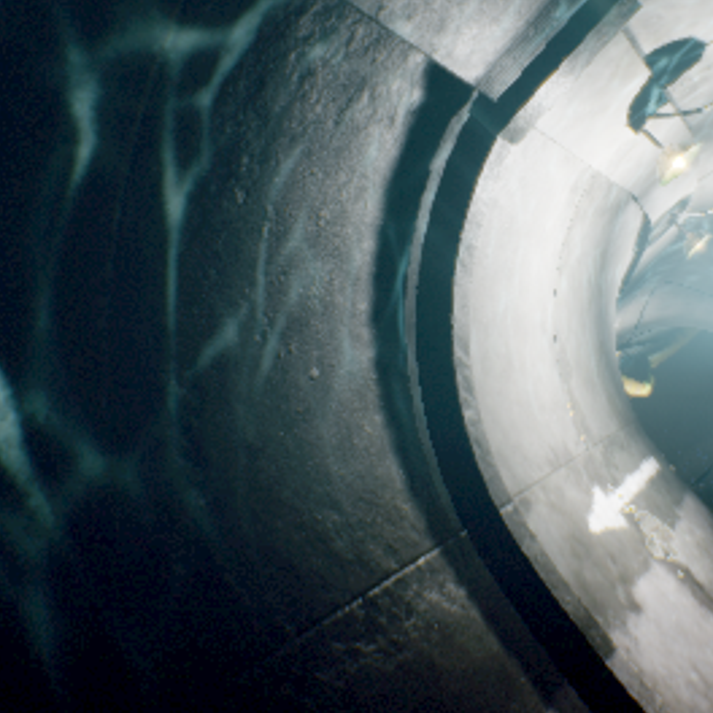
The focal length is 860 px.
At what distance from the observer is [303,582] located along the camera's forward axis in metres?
3.56

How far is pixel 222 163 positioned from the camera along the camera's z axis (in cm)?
324

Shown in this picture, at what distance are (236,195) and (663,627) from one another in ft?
14.1

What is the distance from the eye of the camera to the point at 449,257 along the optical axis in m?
4.76

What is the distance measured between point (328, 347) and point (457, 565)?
4.42 ft

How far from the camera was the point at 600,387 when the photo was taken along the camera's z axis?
837 centimetres

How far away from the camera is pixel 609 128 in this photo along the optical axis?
607 cm

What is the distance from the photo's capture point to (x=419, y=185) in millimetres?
4592

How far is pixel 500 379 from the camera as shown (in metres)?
6.02

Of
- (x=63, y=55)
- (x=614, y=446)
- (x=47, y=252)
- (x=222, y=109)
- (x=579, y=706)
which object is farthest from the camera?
(x=614, y=446)

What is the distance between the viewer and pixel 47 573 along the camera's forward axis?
2.68 metres

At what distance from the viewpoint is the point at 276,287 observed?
3.70 meters

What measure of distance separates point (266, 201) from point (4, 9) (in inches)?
52.4

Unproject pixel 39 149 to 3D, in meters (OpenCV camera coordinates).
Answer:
(-0.85, -0.59, 2.59)

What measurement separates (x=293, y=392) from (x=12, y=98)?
1.72 m

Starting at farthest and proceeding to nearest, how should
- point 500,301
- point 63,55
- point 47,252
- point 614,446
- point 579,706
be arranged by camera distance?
1. point 614,446
2. point 500,301
3. point 579,706
4. point 47,252
5. point 63,55

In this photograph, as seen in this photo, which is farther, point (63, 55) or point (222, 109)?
point (222, 109)

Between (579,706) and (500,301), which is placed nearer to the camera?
(579,706)

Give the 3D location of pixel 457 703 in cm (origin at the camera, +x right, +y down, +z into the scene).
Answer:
(47, 143, 384)

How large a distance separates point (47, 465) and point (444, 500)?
2.46 metres

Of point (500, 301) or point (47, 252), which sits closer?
point (47, 252)

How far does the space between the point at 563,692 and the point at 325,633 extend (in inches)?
63.1

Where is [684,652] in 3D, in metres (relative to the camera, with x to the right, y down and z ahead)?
(2.23, 1.97, 5.78)
